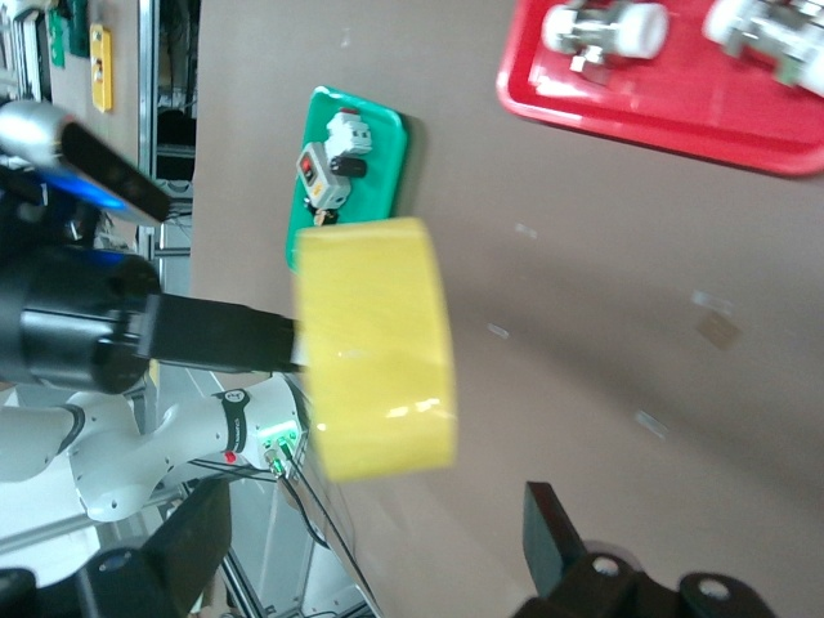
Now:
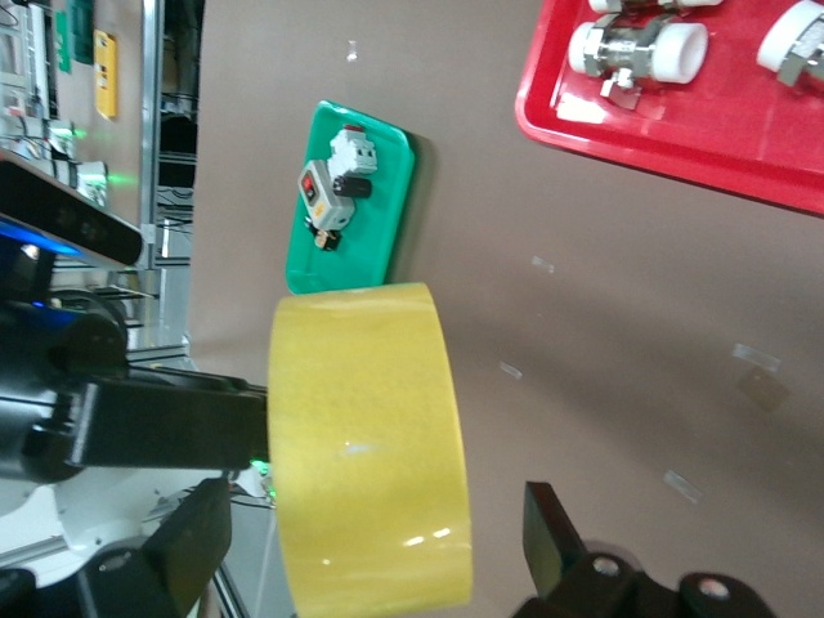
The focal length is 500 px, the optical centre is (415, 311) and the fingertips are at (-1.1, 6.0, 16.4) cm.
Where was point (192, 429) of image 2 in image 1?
[231, 337]
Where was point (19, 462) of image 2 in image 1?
[89, 371]
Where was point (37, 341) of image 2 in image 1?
[97, 271]
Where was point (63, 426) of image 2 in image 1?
[125, 338]
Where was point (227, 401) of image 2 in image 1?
[258, 314]
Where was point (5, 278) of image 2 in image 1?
[61, 229]
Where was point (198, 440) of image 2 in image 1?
[236, 346]
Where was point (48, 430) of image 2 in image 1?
[112, 342]
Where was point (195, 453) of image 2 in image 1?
[233, 356]
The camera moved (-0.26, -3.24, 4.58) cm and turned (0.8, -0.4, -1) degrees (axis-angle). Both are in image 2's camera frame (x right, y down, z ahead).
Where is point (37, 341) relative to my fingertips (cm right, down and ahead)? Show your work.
Match in image 1: (97, 271)
Lens distortion: small
With the camera's turn undone = (97, 271) rotated by (-0.8, 0.4, 1) degrees = (103, 273)
Parallax in y = 273 - 341 = -68 px
Pixels from centre = 273 - 311 = -38 px
Depth = (focal length * move down - pixels from centre * move ahead) / parallax = (500 * (-3.24) - (-38) * 4.58) / (-68) = (-1620 - (-174.04)) / (-68) = -1445.96 / (-68) = 21.3 cm
Right of the camera: about -16.3 cm
Down from the camera: about 1.3 cm
From the fingertips = (right, down, depth) - fingertips = (-16.3, 1.3, 21.3) - (-1.1, 6.0, 16.4) = (-15.2, -4.7, 4.9) cm
If I closed now, would that point be between the fingertips? no
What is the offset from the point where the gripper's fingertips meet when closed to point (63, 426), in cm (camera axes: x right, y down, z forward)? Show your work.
Match in image 1: (125, 338)
Lens distortion: small
With the camera's turn undone = (125, 338) rotated by (-0.8, 0.4, 1) degrees = (129, 340)
Parallax in y = 340 - 426 = -86 px
Pixels from centre = 340 - 311 = 29 px
Depth = (focal length * move down - pixels from centre * move ahead) / parallax = (500 * (-3.24) - 29 * 4.58) / (-86) = (-1620 - 132.82) / (-86) = -1752.82 / (-86) = 20.4 cm
Right of the camera: about -14.6 cm
Down from the camera: about 4.8 cm
From the fingertips = (right, down, depth) - fingertips = (-14.6, 4.8, 20.4) - (-1.1, 6.0, 16.4) = (-13.5, -1.2, 4.0) cm
If I closed now, would that point be between the fingertips? no
